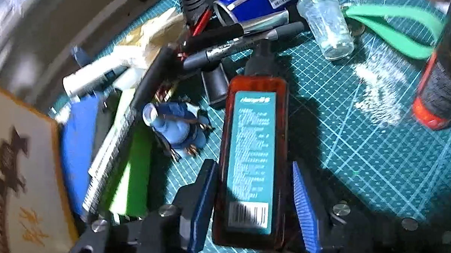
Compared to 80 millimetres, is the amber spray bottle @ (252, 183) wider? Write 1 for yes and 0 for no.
0
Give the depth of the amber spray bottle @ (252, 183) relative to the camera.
107 millimetres
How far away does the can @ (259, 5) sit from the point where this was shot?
170 millimetres
